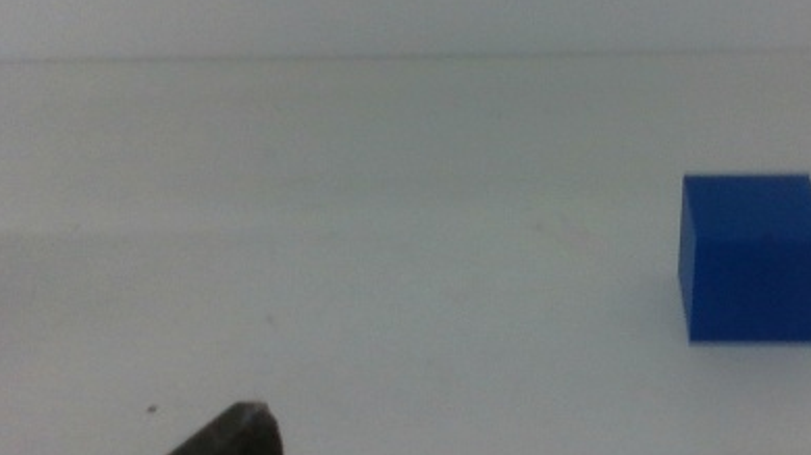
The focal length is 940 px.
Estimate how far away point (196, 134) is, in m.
0.545
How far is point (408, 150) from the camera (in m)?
0.521
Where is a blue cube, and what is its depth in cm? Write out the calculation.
Pixel: (757, 235)
Edges: (756, 175), (756, 339)
Apparent size = 339 - 175 = 164 px
Physical size: about 6.6 cm
Depth = focal length * physical size / apparent size = 940 * 6.6 / 164 = 37.8 cm
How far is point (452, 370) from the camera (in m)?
0.369
